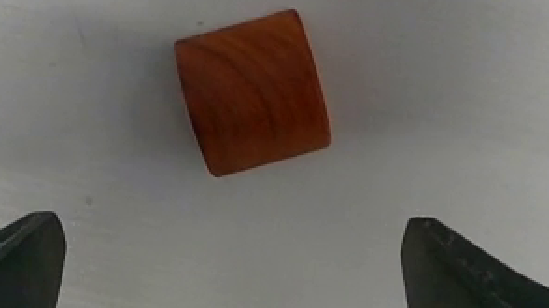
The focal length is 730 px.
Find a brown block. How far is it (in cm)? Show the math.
Location: (249, 75)
Endpoints: (234, 26), (272, 161)
Apparent size = sqrt((272 - 234)^2 + (161 - 26)^2) = 140 px
Actual size ≈ 3.3 cm
Depth = focal length * actual size / apparent size = 730 * 3.3 / 140 = 17.2 cm
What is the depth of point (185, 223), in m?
0.20
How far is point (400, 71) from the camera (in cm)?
18.2
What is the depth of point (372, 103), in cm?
18.5
